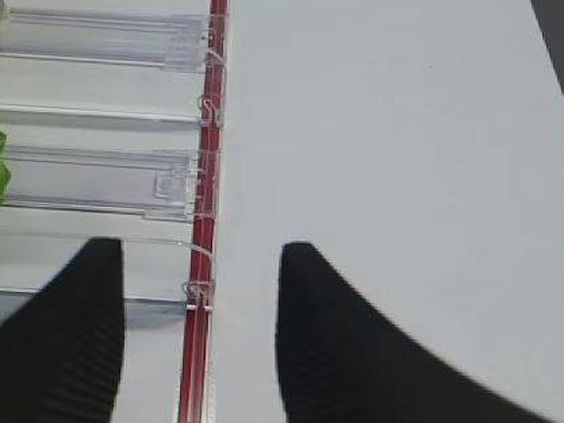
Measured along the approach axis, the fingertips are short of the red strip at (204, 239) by 17.2 cm.
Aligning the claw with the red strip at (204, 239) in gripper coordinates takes 0.1 cm left and 9.4 cm down.
